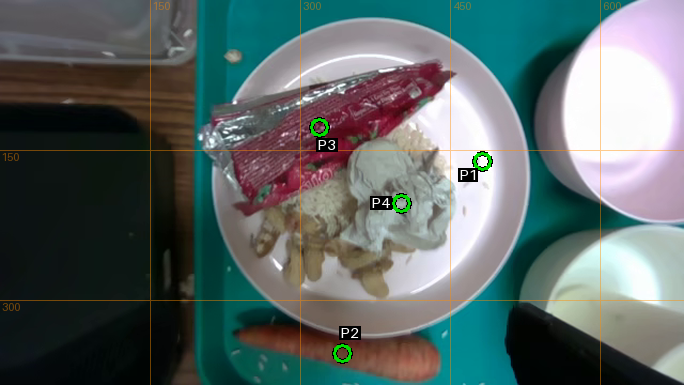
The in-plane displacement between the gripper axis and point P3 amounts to 1.1 cm left and 2.4 cm up.
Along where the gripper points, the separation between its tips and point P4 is 7.3 cm.
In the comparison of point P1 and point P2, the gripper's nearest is point P2.
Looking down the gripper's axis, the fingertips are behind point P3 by 10.3 cm.
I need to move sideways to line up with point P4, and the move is 2.8 cm right.
